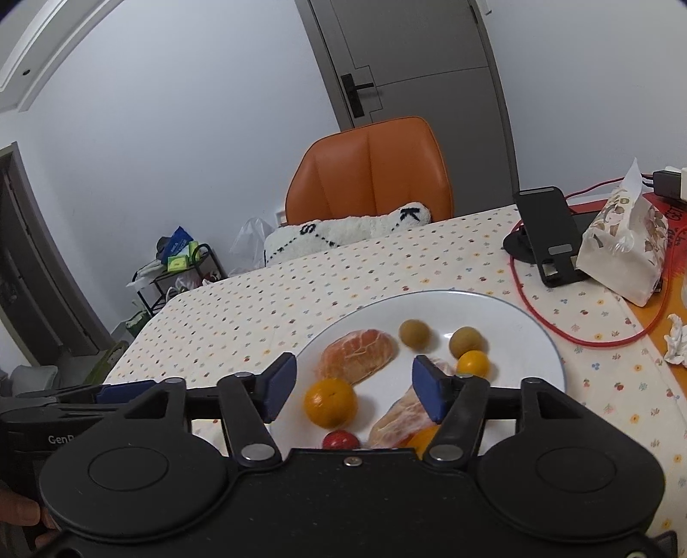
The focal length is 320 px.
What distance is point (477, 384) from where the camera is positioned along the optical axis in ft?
0.297

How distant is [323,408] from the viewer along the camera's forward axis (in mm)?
213

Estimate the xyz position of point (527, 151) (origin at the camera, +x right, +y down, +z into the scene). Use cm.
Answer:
(86.0, -65.5, 131.7)

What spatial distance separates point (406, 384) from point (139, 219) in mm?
2253

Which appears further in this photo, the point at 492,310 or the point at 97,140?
the point at 97,140

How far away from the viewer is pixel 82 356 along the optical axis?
89.54 inches

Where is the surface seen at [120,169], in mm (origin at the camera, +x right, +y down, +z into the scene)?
(-1563, -768, 1633)

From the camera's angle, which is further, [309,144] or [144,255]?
[144,255]

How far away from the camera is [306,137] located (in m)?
1.556

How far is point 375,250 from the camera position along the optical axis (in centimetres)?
48.4

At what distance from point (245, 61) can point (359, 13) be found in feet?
2.114

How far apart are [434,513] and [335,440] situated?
0.166 m

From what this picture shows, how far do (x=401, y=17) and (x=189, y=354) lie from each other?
1.687m

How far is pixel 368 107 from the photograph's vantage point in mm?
1445

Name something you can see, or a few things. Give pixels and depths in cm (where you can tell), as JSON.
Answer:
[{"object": "small red fruit", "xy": [340, 440], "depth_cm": 19.1}, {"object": "tissue pack", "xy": [623, 249], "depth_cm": 21.1}, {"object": "white plate", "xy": [515, 326], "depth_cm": 22.1}, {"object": "orange chair", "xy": [369, 168], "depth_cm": 79.8}, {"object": "black phone stand", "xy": [550, 232], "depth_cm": 29.9}, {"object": "red cable", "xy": [602, 344]}]

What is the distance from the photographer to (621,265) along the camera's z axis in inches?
8.64

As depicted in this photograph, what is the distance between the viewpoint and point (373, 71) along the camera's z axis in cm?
134.5

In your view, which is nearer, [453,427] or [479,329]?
[453,427]
